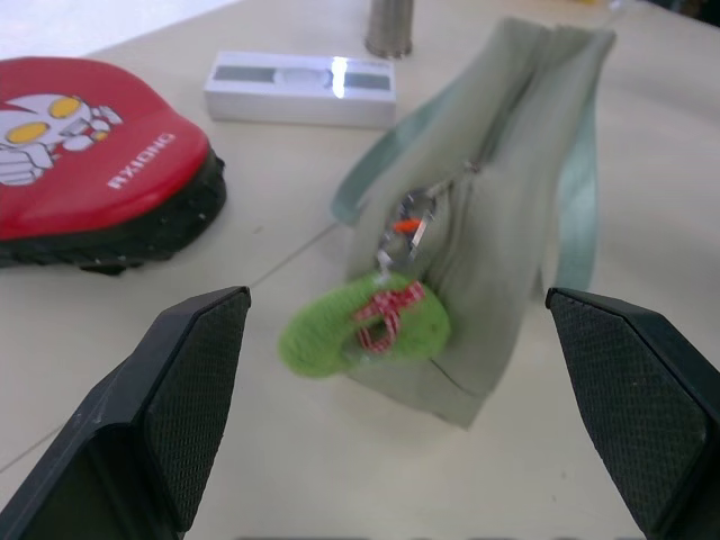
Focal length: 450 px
How far is pixel (606, 451) from me, looking through this camera? (in centimetres)
Answer:
I'd say 7.9 cm.
Please report the distance between the lens and pixel (451, 230). (in centimetres)
Answer:
17.8 cm, roughly.
How far back from the lens is pixel (431, 215)? (in centimetres)
Answer:
It's 17.2 cm away.
How far off is pixel (162, 347) from whoever took this picture? (in centimetres)
Answer:
The depth is 6.9 cm.
